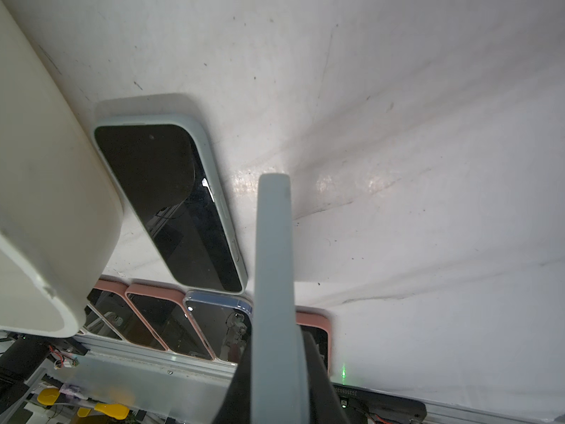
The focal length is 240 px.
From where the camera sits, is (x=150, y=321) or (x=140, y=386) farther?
(x=140, y=386)

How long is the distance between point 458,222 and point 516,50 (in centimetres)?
7.8

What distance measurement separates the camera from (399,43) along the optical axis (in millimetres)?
94

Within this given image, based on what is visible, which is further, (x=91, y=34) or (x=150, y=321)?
(x=150, y=321)

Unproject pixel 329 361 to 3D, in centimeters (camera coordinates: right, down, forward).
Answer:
(1.5, 4.5, 7.7)

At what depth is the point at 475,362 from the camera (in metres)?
0.21

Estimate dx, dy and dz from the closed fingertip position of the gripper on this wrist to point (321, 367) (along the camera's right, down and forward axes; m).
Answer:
(0.013, -0.002, -0.016)

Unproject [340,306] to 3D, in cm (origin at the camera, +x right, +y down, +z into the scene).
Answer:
(5.1, 7.8, 20.8)

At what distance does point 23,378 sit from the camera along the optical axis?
1.447 feet

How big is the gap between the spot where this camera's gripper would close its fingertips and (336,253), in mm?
88

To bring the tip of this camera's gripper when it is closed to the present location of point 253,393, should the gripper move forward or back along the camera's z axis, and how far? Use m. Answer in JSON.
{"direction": "back", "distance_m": 0.033}

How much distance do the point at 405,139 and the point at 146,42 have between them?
131 mm

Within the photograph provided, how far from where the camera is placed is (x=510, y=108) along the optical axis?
3.93 inches

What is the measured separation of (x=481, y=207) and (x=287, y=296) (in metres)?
0.12

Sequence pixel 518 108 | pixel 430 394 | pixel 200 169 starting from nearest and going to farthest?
pixel 518 108 < pixel 200 169 < pixel 430 394

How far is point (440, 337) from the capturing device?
203 millimetres

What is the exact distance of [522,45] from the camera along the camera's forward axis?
3.46 inches

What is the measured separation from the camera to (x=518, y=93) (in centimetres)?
9.6

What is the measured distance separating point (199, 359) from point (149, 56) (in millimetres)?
383

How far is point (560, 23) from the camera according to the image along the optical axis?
0.08 meters

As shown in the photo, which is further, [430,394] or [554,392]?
[430,394]

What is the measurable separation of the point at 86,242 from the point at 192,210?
2.41 inches

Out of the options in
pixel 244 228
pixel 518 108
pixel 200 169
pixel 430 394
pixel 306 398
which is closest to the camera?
pixel 306 398

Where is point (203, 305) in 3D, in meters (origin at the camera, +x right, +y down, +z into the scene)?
(-0.078, 0.087, 0.235)

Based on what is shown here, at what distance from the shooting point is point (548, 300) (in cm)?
15.5

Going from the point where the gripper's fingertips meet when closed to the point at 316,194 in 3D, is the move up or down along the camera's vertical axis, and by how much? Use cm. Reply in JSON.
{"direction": "up", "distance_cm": 6.0}
